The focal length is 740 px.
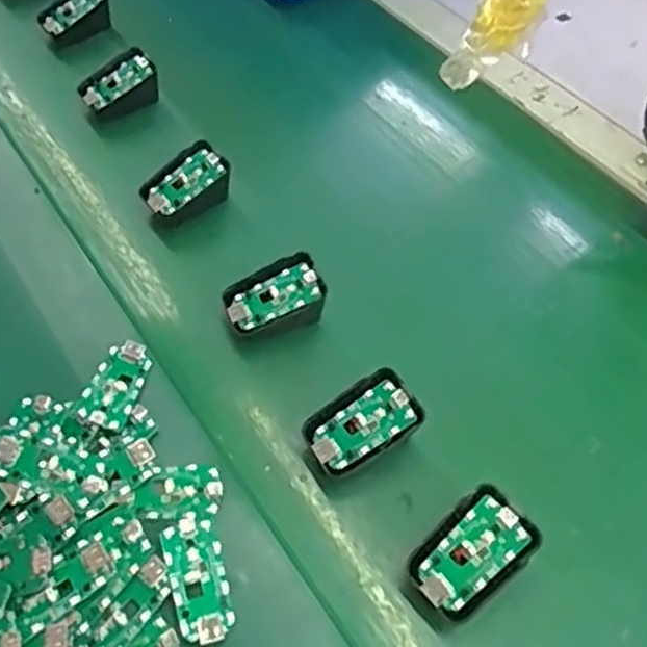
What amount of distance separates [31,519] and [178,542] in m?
0.084

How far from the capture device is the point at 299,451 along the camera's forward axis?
485 millimetres

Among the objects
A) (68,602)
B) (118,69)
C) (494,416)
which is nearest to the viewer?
(68,602)

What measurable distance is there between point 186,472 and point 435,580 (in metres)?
0.154

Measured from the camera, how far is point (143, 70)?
62.7 centimetres

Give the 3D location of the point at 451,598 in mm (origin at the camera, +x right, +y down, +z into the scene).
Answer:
(68, 145, 419)

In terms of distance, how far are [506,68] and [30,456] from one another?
0.546 m

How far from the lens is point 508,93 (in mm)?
676

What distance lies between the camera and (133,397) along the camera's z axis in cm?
47.4

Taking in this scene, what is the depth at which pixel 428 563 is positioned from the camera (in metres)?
0.426

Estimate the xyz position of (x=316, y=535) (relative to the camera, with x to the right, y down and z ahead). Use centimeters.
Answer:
(-0.5, 12.3, 45.1)

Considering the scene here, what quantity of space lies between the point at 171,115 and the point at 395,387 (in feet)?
1.140

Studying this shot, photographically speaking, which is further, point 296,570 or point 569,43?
point 569,43

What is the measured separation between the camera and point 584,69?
2.515 feet

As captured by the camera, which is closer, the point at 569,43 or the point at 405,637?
the point at 405,637

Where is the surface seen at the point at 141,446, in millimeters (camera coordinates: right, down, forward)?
(-110, 74, 451)

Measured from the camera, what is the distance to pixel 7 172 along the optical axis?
22.99 inches

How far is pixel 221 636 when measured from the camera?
40.3 centimetres

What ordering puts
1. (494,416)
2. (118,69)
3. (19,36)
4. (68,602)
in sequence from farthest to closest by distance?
(19,36) → (118,69) → (494,416) → (68,602)

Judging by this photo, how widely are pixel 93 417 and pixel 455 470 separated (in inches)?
9.22

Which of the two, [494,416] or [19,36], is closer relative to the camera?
[494,416]

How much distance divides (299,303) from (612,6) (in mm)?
505

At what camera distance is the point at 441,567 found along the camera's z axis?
1.397ft
